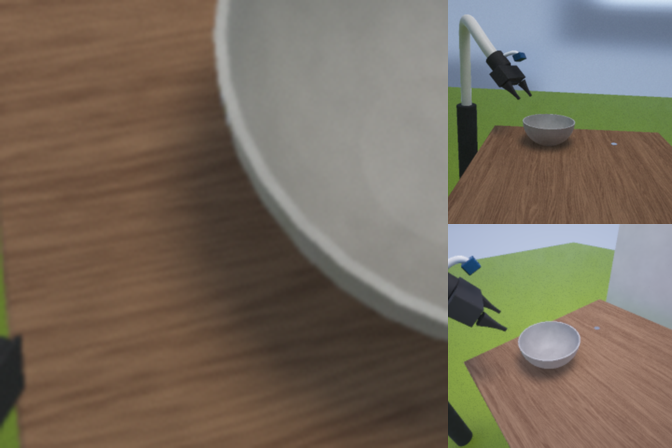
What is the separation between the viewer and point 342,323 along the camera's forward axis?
0.267 m

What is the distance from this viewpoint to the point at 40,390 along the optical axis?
0.259 m

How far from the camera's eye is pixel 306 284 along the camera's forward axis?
0.894 ft

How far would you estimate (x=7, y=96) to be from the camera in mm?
297
